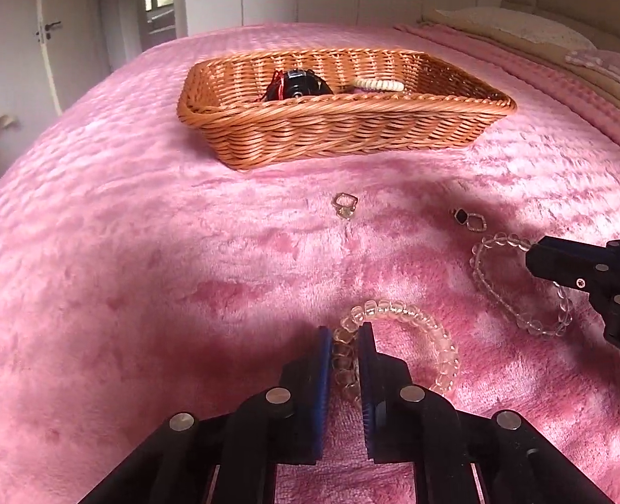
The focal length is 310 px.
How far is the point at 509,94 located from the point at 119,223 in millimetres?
644

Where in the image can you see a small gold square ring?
(345, 204)

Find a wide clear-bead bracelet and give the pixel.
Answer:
[400, 333]

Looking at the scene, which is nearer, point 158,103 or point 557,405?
point 557,405

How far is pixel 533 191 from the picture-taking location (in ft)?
0.712

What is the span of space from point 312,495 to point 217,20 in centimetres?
217.7

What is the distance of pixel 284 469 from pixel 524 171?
30.6 cm

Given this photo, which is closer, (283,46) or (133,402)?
(133,402)

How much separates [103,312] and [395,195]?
19.3 centimetres

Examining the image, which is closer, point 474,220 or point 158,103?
point 474,220

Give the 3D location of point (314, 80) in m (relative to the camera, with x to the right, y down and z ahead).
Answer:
(0.000, -0.149, 0.244)

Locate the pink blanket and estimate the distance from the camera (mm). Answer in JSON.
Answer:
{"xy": [143, 277], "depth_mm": 156}

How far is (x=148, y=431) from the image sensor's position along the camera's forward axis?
10.0 cm

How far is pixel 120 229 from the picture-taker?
184 mm

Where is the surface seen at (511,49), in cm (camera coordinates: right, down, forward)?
(69.8, -74.7, 77.2)

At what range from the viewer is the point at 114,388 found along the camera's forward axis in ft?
0.367

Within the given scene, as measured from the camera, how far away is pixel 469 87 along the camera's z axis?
266mm

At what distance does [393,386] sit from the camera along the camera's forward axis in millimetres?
80

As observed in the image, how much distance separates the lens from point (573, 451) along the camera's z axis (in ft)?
0.258

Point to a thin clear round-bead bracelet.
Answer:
(519, 288)

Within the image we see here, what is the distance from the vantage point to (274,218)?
19.0cm
